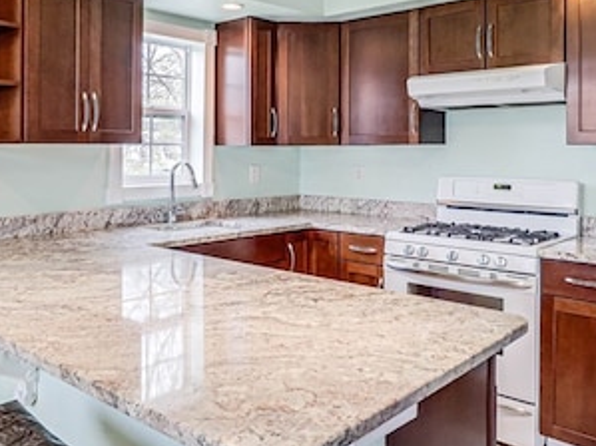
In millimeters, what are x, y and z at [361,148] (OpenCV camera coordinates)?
(423, -511, 4169)

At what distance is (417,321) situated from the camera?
1.54 metres

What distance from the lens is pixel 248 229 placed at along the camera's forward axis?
341 cm

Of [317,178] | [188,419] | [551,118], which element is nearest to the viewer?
[188,419]

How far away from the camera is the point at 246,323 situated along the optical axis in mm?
1512

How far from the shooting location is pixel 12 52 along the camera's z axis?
2.58 meters

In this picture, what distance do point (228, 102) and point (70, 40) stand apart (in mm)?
1289

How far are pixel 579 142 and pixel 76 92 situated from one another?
7.63 ft

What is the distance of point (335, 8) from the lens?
3598 millimetres

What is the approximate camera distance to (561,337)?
2816 mm

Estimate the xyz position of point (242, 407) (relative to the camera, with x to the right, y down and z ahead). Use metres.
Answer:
(-0.09, 0.30, 1.03)

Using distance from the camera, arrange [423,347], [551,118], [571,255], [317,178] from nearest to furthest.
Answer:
[423,347] → [571,255] → [551,118] → [317,178]

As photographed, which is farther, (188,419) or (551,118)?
(551,118)

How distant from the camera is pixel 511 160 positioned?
347 cm

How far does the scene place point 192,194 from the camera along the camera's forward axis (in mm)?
3843

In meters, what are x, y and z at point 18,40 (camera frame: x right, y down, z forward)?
(-1.19, -0.78, 2.54)

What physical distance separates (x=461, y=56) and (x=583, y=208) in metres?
1.00

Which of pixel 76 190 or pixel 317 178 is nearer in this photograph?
pixel 76 190

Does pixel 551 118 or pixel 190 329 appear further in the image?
pixel 551 118

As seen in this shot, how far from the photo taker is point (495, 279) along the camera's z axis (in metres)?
2.91

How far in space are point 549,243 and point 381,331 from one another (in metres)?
1.83

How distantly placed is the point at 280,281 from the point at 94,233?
60.7 inches

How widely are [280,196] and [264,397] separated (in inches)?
132
